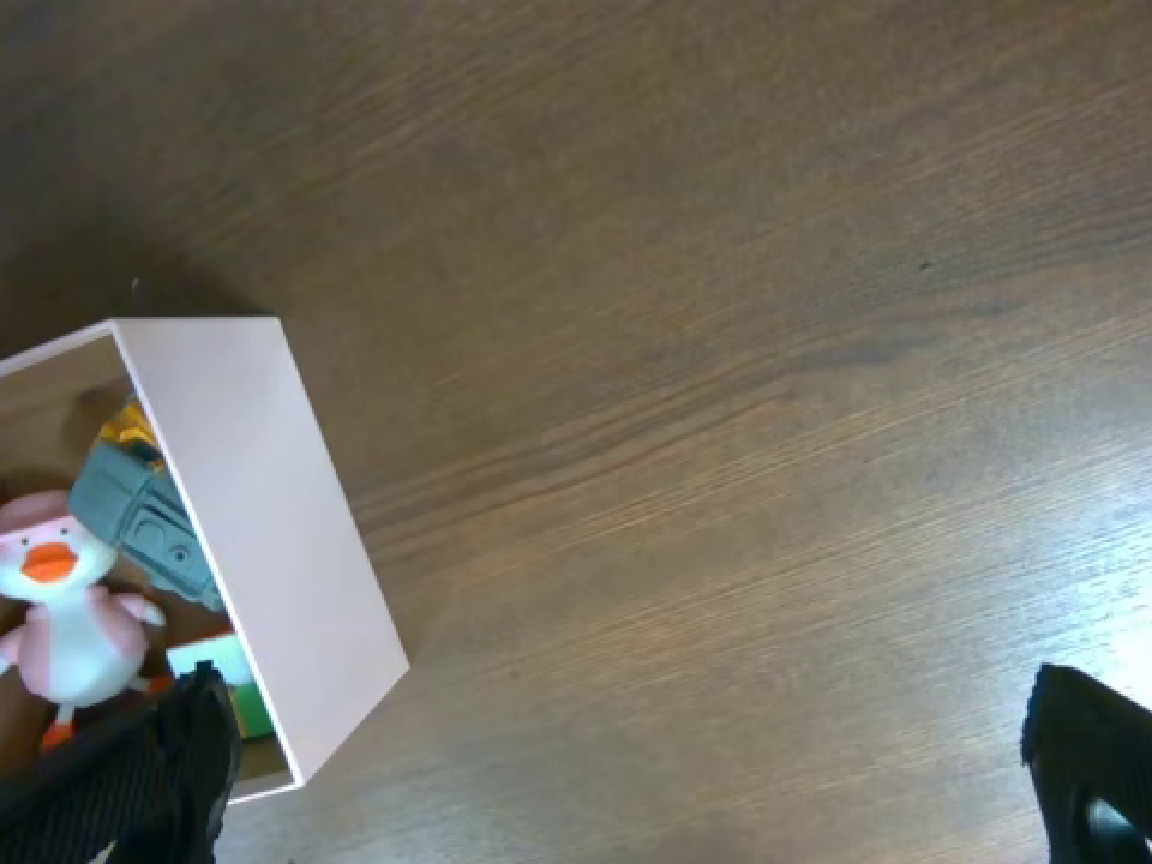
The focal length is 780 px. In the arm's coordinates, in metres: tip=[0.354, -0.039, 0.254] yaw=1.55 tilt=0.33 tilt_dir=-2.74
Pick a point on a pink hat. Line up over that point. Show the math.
Pink hat: at (34, 507)
Going straight down, the gripper lands at: (696, 434)
Gap right in the picture: about -0.311 m
Gap up in the picture: about -0.039 m
Picture right, in the arm's axes = (cos(yaw), sin(yaw)) = (cos(1.55), sin(1.55)) = (0.021, 1.000)
Picture up, in the arm's axes = (-sin(yaw), cos(yaw)) = (-1.000, 0.021)
Move = gap right * picture right + gap up * picture up = -0.311 * (0.021, 1.000) + (-0.039) * (-1.000, 0.021) = (0.032, -0.312) m
New position = tip + move = (0.354, -0.039) + (0.032, -0.312) = (0.386, -0.351) m
Distance to move = sqrt(0.032^2 + (-0.312)^2) = 0.314 m
Already lined up (within 0.02 m)? 0.314 >= 0.02, so no
